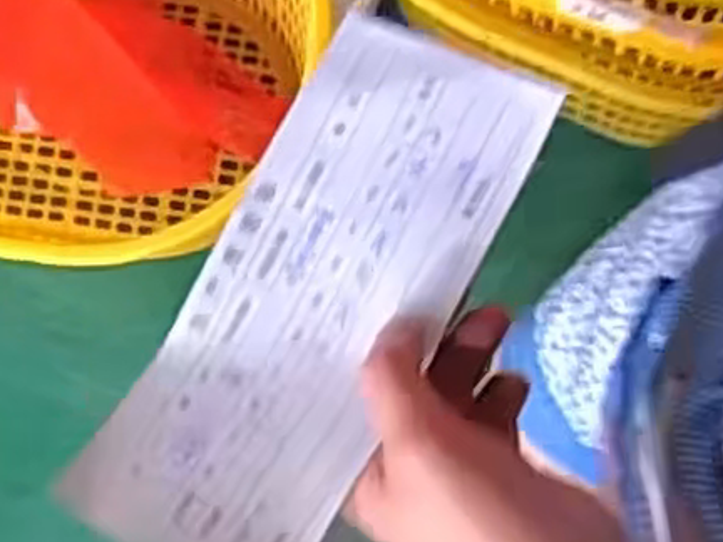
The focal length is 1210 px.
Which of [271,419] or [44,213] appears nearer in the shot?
[271,419]

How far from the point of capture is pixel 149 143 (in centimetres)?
135.7

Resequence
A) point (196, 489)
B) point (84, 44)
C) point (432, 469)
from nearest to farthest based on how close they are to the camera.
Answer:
point (432, 469) → point (196, 489) → point (84, 44)

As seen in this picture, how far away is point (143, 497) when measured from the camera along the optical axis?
41.9 cm

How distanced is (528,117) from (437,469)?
12.9cm

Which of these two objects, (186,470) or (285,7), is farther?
(285,7)

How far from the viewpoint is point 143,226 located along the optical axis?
144.3 centimetres

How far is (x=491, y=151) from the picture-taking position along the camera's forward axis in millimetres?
427

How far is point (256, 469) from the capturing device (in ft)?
1.362

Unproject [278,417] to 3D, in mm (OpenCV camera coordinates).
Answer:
(-29, 51, 422)

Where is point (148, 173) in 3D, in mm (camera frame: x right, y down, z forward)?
(-242, -111, 1373)

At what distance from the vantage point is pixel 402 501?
0.381 metres

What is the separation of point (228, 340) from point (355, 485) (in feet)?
0.250

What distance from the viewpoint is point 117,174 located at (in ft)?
4.459

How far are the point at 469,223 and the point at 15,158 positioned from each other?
1077mm

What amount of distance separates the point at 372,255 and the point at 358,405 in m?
0.055

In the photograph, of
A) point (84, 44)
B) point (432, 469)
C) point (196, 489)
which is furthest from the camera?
point (84, 44)

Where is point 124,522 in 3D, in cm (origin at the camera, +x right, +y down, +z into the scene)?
(-8.1, 8.6, 41.3)

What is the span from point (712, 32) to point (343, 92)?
743mm

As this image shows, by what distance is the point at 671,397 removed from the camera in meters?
0.423

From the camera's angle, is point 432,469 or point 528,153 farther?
point 528,153

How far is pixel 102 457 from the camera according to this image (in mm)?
431

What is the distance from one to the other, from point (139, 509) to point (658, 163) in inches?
46.80
